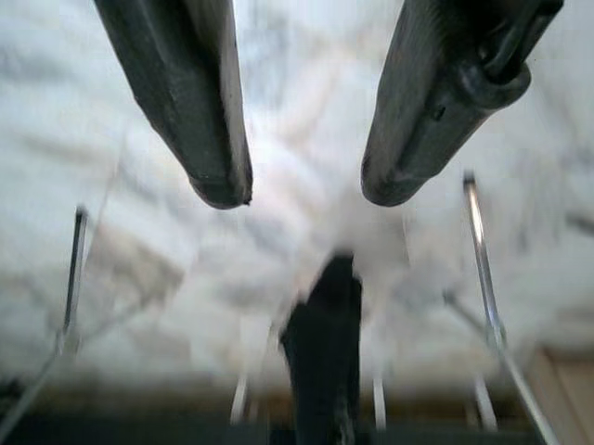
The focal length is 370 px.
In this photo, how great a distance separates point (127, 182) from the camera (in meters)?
1.015

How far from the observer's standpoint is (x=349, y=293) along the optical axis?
33.55 inches

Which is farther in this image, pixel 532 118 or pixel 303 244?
pixel 303 244

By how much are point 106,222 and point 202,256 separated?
0.310 meters

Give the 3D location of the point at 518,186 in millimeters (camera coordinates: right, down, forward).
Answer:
(542, -109, 896)

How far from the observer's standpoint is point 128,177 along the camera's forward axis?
100.2 centimetres

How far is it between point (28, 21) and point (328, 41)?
0.654 m

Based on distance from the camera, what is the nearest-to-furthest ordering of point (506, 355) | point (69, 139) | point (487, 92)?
point (487, 92) < point (506, 355) < point (69, 139)

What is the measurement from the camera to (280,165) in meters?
0.925

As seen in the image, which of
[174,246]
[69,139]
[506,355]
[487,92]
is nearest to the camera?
[487,92]

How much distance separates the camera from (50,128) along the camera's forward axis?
0.930m

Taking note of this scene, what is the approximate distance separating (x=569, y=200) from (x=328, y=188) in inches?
23.53

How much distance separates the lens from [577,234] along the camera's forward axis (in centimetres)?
96.5

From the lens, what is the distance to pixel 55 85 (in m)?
0.863

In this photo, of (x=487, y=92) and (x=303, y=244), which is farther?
(x=303, y=244)

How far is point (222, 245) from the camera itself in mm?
1145

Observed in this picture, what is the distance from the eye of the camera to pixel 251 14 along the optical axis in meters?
0.712

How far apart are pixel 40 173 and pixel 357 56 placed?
2.993ft

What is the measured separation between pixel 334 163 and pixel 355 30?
29.9 cm

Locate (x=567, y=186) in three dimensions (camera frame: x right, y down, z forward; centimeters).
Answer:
(65.3, -10.8, 88.2)

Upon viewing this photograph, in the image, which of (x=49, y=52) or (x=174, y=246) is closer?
(x=49, y=52)

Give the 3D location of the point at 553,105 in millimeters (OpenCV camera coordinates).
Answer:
(555, -273, 789)

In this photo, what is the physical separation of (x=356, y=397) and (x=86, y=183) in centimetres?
90.3
